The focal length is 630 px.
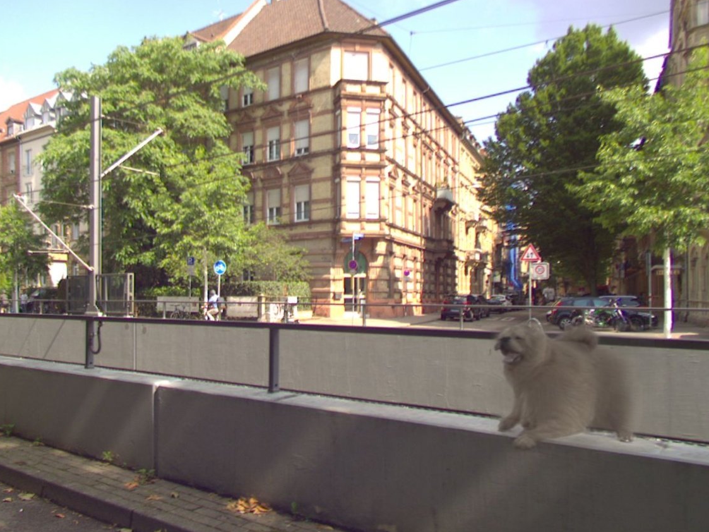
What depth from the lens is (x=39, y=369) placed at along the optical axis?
1857 centimetres

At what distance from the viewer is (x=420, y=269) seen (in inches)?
1777

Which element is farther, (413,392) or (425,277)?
(425,277)

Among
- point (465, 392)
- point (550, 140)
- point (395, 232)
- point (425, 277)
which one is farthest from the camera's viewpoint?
point (425, 277)

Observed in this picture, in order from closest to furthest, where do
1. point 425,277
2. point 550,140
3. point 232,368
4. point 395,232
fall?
point 232,368 < point 395,232 < point 550,140 < point 425,277

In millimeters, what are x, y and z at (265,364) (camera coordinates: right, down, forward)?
(-1972, 2116, 13817)

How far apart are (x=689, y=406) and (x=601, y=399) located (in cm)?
110

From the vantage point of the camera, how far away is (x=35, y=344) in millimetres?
18683

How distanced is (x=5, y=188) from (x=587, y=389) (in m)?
57.6

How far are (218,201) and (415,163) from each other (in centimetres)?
2011

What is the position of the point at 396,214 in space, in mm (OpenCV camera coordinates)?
(2451, -3055, 39685)

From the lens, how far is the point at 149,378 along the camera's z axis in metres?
15.8

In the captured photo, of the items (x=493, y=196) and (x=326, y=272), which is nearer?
(x=326, y=272)

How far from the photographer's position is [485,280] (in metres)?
73.8

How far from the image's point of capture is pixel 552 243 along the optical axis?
142ft

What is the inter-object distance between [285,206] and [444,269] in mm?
18457

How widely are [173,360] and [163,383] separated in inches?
28.9

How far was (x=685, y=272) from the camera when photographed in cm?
3645

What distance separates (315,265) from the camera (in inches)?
1427

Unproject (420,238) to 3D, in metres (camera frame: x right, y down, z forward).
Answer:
(4.44, -1.84, 45.62)

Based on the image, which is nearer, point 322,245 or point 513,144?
point 322,245

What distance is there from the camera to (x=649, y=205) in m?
17.9

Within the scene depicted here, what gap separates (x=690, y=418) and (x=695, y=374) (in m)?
0.61
